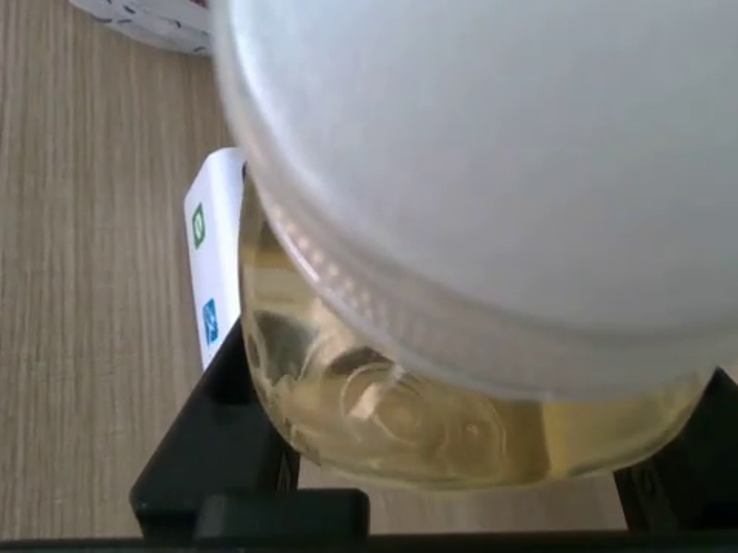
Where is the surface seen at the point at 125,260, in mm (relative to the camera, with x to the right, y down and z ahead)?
(-111, -7, 237)

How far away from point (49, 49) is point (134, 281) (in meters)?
0.13

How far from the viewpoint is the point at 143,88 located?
272mm

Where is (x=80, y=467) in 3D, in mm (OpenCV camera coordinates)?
(-111, 74, 201)

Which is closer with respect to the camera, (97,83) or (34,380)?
(34,380)

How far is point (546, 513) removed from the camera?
11.24 inches

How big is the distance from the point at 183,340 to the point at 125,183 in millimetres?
82

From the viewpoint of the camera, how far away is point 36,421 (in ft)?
0.66

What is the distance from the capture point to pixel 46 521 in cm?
19.0

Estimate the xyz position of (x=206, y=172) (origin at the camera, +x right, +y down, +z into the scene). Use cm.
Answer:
(-7.0, -4.5, 22.1)

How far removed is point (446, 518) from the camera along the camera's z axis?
0.855 feet

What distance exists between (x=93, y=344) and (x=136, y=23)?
16.1cm

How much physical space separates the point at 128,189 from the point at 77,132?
0.04m

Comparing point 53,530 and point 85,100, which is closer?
point 53,530

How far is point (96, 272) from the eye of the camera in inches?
9.01

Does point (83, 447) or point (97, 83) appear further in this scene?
point (97, 83)

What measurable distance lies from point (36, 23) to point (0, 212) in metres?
0.10

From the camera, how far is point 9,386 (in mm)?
200

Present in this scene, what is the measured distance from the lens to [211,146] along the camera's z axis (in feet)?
0.91

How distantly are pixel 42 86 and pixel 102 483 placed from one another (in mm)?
185

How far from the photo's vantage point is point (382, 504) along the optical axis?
243 millimetres
